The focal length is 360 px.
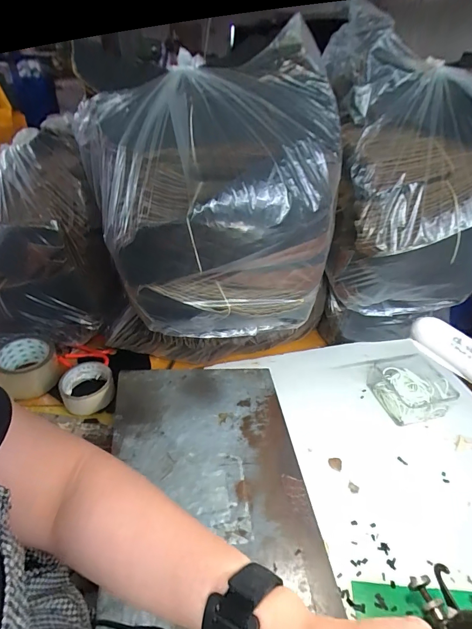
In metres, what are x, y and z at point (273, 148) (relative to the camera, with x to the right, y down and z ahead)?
(0.045, -0.200, 0.438)

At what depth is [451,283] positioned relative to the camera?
1.930 feet

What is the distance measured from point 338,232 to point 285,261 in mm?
179

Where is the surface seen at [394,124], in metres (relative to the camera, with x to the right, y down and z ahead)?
(0.241, -0.288, 0.551)

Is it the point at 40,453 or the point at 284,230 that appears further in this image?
the point at 284,230

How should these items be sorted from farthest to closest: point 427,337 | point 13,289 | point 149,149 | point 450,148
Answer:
point 13,289 → point 450,148 → point 149,149 → point 427,337

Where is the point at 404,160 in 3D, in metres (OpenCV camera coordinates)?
(0.253, -0.231, 0.544)

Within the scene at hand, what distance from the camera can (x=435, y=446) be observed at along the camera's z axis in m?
0.546

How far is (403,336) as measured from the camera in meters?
0.729

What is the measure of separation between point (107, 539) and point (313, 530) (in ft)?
0.900

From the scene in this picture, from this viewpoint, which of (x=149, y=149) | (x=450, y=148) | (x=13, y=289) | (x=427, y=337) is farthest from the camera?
(x=13, y=289)

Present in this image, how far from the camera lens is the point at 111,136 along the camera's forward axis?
0.449 m

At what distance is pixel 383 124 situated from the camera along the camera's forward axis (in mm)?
547

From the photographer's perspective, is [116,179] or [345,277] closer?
[116,179]

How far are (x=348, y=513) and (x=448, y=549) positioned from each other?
117 mm

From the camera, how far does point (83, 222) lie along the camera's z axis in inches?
24.74

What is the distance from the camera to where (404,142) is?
54.5 centimetres

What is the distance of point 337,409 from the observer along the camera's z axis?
1.930 feet

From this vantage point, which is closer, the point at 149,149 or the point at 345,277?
the point at 149,149

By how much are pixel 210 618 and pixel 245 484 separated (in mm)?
256

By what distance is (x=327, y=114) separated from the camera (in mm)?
460

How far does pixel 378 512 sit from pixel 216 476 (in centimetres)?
21.2

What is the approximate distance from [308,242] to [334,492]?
332mm
